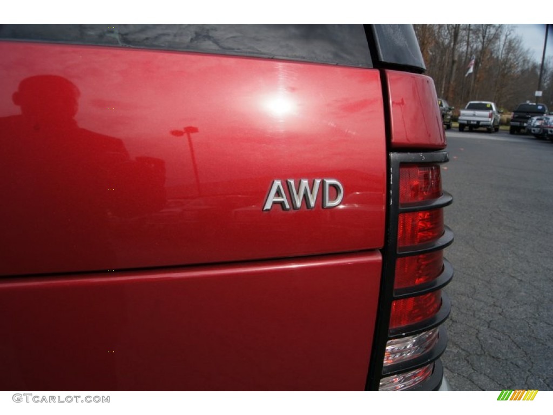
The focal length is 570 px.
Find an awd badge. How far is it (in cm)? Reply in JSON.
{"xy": [304, 194], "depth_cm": 82.0}
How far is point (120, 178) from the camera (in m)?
0.784
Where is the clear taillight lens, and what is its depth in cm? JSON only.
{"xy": [410, 347], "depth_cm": 96.4}
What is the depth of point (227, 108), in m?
0.800
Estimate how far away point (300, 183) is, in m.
0.818
